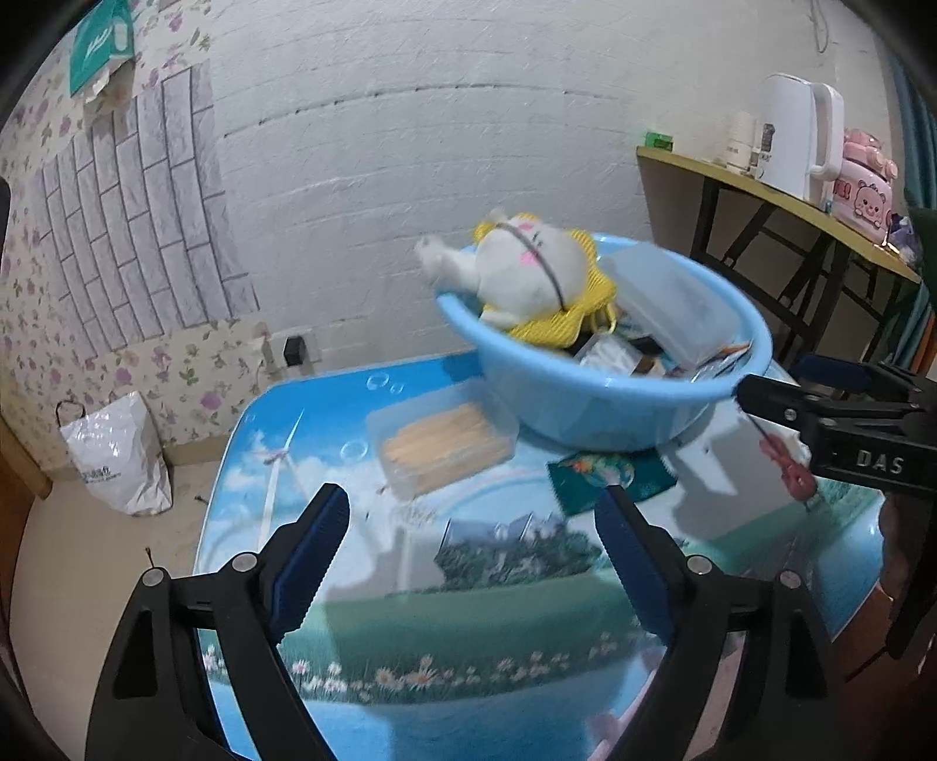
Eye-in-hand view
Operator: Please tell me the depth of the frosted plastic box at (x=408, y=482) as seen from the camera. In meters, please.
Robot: 0.228 m
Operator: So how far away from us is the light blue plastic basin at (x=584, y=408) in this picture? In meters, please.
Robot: 0.195 m
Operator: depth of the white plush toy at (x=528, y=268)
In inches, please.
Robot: 8.2 in
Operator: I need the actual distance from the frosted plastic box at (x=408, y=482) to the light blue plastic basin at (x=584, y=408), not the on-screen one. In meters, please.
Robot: 0.120 m
